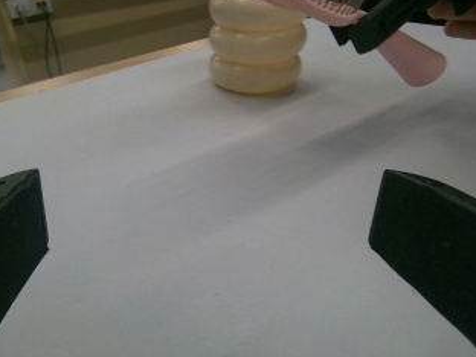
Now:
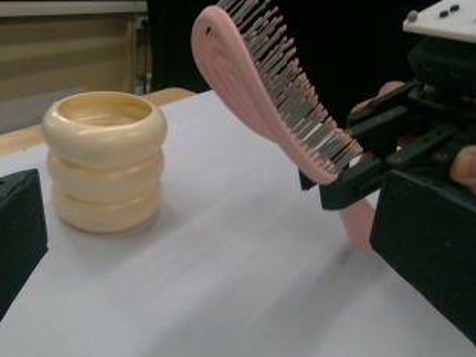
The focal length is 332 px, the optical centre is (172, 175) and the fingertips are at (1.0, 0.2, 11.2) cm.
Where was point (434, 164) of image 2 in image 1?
out of view
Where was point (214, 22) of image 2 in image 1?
out of view
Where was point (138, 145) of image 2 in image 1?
[288, 10]
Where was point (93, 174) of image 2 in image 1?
[250, 37]
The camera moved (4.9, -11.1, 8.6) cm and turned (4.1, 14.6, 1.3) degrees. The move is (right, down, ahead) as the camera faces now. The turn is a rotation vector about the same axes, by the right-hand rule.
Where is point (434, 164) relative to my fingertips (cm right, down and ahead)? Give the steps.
Match in image 1: out of view, so can't triangulate
Depth: about 19.7 cm
Right of the camera: about 15.7 cm
Down from the camera: about -0.7 cm
From the fingertips = (right, down, depth) - fingertips = (15.7, -0.7, 19.7) - (1.0, 0.2, 11.2) = (14.7, -0.9, 8.5) cm
Is that point where the fingertips would close? no
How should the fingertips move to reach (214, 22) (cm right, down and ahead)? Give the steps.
Match in image 1: out of view, so can't triangulate
Depth: about 14.7 cm
Right of the camera = (x - centre x) * depth / focal length = (214 - 172) * 14.7 / 332 = 1.9 cm
Down from the camera = (y - centre y) * depth / focal length = (22 - 175) * 14.7 / 332 = -6.8 cm
From the fingertips = (right, down, depth) - fingertips = (1.9, -6.8, 14.7) - (1.0, 0.2, 11.2) = (0.9, -7.0, 3.5) cm
Is that point where the fingertips would close? no
